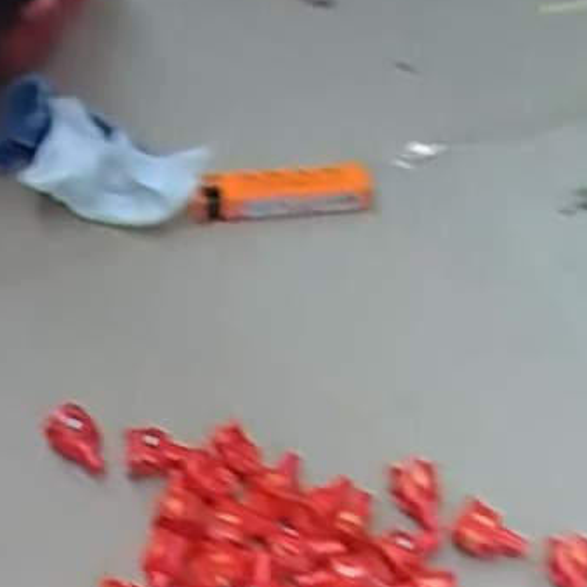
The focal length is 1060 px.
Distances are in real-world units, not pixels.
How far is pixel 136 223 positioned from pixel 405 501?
18.1 cm

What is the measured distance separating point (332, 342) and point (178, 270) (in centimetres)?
10.9

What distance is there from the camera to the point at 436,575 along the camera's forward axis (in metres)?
0.340

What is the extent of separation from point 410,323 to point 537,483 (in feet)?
0.466

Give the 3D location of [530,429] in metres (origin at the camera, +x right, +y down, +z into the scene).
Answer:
(0.138, 0.079, 0.611)

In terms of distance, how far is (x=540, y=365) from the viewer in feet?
1.862

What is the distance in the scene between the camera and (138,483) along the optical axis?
0.365 metres

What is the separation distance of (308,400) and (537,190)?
0.220 m

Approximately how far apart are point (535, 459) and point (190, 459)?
327 mm

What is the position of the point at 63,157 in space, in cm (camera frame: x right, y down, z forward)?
(-9.7, -5.7, 45.2)

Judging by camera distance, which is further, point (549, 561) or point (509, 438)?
point (509, 438)

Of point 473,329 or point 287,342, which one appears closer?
point 473,329

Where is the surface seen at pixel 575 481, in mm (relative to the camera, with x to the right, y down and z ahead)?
(168, 112, 622)

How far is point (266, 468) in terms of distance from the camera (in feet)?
1.194

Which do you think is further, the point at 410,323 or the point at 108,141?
the point at 410,323

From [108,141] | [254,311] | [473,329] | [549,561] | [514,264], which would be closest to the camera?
[549,561]

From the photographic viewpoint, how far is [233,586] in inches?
13.20

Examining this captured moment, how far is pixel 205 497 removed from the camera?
35.7 cm

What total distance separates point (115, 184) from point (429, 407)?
26.5 cm

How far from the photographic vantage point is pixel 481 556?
1.175 feet

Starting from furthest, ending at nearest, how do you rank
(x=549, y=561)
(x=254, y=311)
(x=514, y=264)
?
(x=254, y=311) > (x=514, y=264) > (x=549, y=561)

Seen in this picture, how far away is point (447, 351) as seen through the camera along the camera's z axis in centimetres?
59.0

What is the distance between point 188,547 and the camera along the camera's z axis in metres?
0.339
